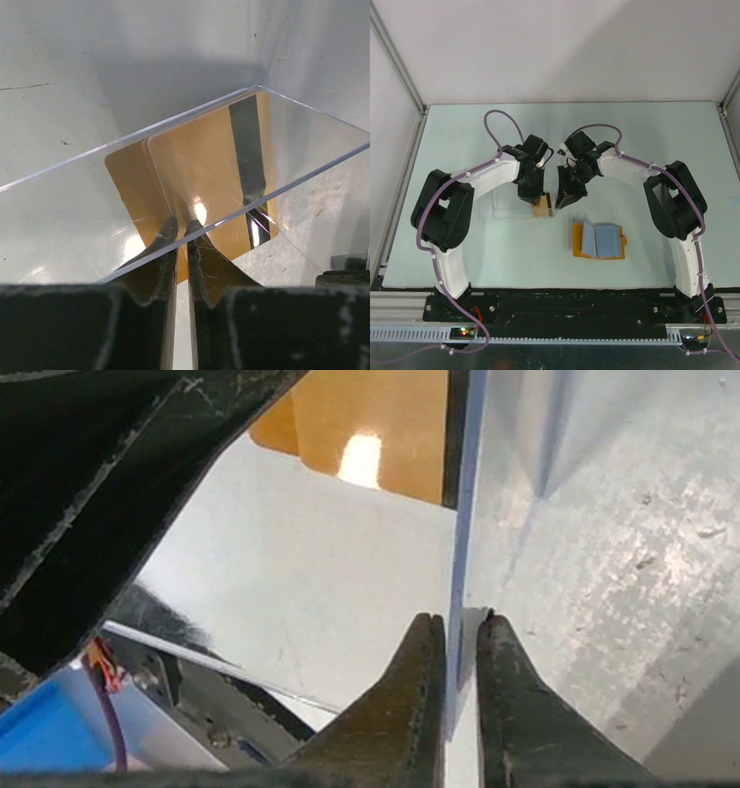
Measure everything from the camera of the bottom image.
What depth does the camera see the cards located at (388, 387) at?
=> About 0.162 metres.
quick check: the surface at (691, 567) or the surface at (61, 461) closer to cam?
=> Should be the surface at (61, 461).
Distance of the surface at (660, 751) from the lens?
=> It's 0.206 metres away.
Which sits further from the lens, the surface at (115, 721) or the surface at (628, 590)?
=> I think the surface at (115, 721).
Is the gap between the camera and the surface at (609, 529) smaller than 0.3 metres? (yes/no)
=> Yes.
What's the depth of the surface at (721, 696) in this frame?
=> It's roughly 0.177 metres from the lens.
